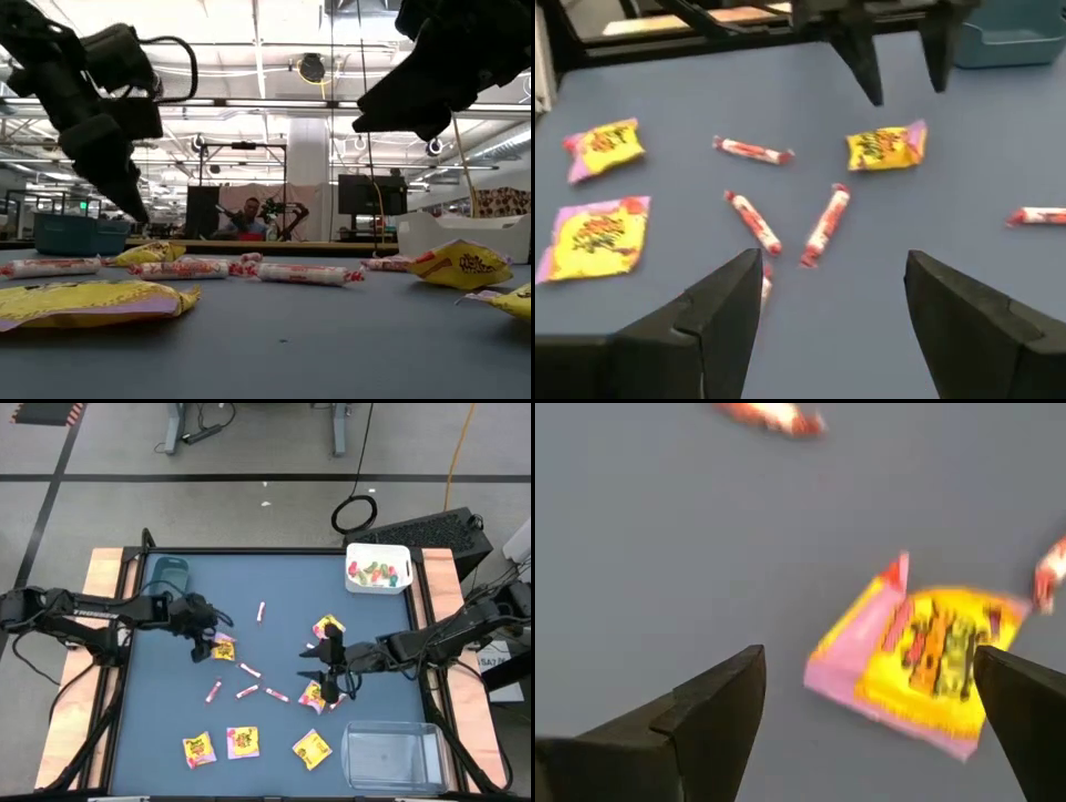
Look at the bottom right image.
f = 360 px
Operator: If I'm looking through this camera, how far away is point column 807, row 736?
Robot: About 150 mm
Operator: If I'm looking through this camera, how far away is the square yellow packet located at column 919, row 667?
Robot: About 138 mm
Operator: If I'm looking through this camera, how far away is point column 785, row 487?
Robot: About 181 mm
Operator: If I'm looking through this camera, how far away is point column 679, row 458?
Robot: About 188 mm
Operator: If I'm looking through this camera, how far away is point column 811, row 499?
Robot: About 178 mm
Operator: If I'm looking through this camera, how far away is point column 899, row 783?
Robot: About 142 mm
